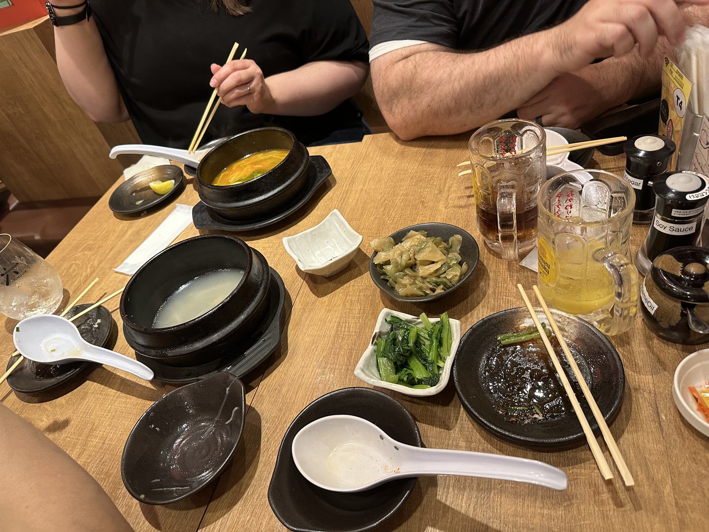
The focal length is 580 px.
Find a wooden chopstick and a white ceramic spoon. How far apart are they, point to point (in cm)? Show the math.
Wooden chopstick: at (588, 396), depth ≈ 44.8 cm
White ceramic spoon: at (393, 458), depth ≈ 45.2 cm
Difference in the image plane ≈ 15.7 cm
Depth difference = 45.2 - 44.8 = 0.4 cm
Total distance = sqrt(difference in the image plane^2 + depth difference^2) = sqrt(15.7^2 + 0.4^2) = 15.7 cm
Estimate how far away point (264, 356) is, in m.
0.567
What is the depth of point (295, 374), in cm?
56.6
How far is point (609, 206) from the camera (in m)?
0.537
